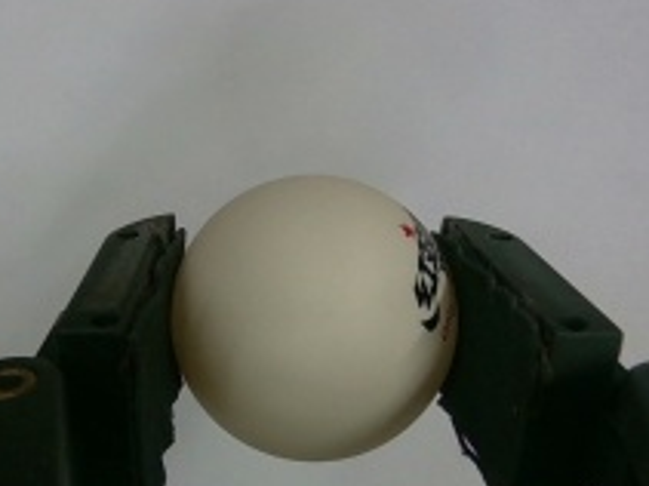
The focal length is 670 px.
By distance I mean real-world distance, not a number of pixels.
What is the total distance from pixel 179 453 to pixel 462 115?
0.16 meters

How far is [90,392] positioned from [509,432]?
0.04 meters

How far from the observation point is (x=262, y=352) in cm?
7.6

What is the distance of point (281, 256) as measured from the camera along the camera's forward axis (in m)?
0.07

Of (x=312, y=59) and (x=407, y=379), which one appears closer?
(x=407, y=379)

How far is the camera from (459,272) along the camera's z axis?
84 mm

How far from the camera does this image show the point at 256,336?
0.248ft

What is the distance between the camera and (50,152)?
9.41 inches

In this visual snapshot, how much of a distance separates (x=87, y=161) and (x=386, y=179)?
0.361 feet

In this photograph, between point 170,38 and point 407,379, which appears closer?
point 407,379

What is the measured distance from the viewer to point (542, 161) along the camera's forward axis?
0.838ft

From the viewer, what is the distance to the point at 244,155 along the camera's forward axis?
0.25 metres

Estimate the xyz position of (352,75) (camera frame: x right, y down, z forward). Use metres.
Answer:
(0.010, -0.064, 0.257)

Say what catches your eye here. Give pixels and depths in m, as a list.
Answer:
- white ball (312, 321): 0.074 m

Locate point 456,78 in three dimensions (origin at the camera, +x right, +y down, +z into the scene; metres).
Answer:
(0.049, -0.062, 0.260)

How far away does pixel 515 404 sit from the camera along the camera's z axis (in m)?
0.07

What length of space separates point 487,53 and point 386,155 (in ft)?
0.19

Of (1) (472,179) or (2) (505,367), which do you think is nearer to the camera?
(2) (505,367)
